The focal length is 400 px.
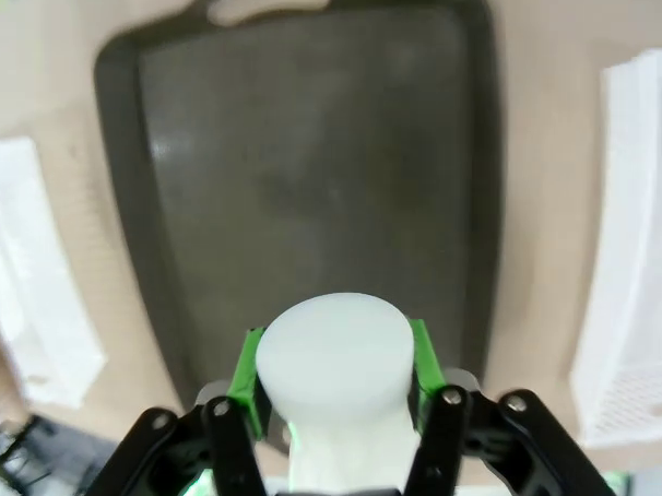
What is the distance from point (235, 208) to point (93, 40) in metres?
0.193

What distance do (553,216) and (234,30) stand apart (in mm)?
256

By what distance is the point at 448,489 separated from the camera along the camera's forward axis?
0.069 metres

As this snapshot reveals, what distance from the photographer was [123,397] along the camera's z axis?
412 mm

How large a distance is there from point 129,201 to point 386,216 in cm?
19.4

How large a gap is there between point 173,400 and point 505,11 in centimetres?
46.8

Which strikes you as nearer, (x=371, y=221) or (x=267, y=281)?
(x=371, y=221)

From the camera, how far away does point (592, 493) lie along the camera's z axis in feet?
0.193

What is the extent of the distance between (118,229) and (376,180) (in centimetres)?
22.7

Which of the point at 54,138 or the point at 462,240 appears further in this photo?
the point at 54,138

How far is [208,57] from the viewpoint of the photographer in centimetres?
24.6

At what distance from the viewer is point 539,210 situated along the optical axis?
0.829 ft

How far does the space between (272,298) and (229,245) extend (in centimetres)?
5.4

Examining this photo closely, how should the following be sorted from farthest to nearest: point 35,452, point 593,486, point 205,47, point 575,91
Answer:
point 35,452 > point 205,47 > point 575,91 > point 593,486

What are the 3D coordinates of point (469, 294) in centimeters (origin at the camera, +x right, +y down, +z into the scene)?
(10.2, 3.4, 28.0)

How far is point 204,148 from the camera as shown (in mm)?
272

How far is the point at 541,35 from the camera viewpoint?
20.8cm

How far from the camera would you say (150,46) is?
24.1 centimetres

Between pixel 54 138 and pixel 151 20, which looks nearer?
pixel 151 20

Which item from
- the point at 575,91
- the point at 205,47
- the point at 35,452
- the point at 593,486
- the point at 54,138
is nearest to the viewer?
the point at 593,486

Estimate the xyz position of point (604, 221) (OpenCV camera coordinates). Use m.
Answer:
(0.202, -0.021, 0.244)

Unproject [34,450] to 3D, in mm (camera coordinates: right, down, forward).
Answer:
(-2509, 1686, 2345)

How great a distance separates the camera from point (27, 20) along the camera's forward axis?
25.2cm
